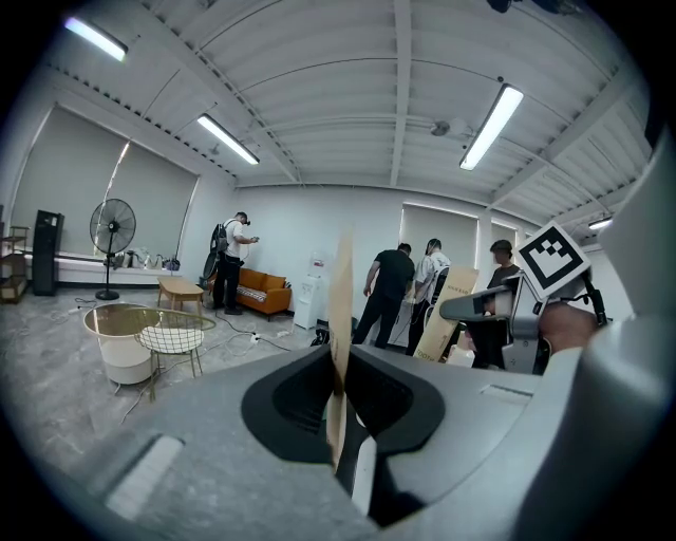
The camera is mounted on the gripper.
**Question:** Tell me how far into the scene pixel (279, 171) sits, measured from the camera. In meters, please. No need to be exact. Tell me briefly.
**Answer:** The depth is 3.1m.

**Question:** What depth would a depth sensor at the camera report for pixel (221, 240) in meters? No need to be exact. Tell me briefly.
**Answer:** 2.2m.

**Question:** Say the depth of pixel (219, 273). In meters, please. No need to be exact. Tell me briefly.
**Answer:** Depth: 2.4m.

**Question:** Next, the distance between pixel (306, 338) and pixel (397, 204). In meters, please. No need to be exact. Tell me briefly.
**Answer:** The distance is about 2.8m.

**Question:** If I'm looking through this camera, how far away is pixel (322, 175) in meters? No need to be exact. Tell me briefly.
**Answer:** Depth: 3.0m.

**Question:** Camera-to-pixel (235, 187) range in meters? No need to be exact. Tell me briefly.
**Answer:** I'd say 3.7m.

